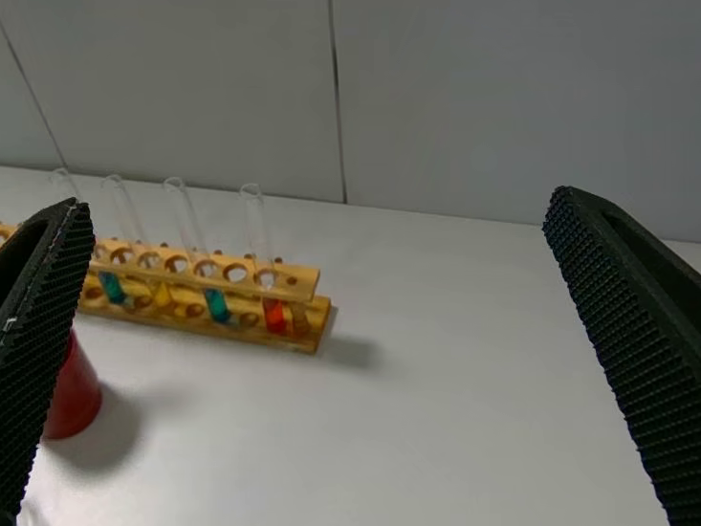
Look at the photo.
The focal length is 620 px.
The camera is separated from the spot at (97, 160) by 793 mm.
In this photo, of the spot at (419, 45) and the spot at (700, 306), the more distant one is the spot at (419, 45).
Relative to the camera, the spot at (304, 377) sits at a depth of 584 mm.
